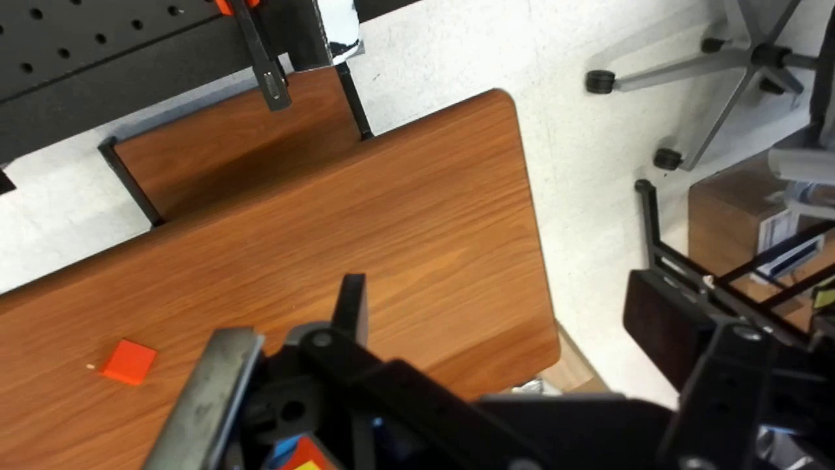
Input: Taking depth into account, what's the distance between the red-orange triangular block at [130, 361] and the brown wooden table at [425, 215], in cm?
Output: 26.3 cm
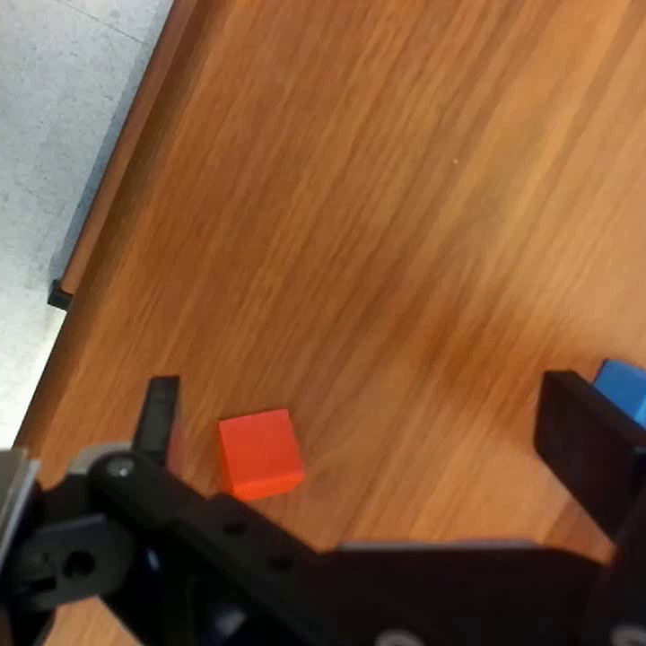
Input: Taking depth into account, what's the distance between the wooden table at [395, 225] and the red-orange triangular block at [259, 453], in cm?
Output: 10.2 cm
